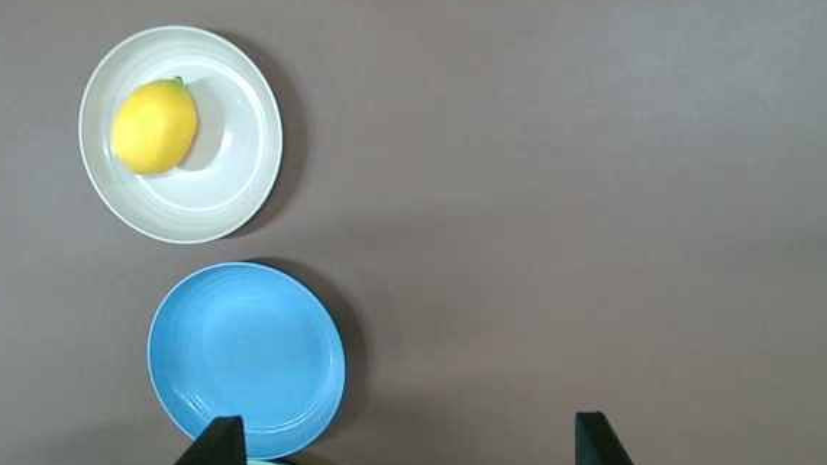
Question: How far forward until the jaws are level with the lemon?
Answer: 324 millimeters

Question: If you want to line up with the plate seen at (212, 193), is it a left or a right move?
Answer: left

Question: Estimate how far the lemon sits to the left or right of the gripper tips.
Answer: left by 236 millimeters

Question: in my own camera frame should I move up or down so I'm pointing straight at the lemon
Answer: up

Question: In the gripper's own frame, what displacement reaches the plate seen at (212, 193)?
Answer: left by 211 millimeters; up by 40 millimeters; forward by 375 millimeters

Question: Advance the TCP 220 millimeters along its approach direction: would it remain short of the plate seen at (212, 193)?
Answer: yes

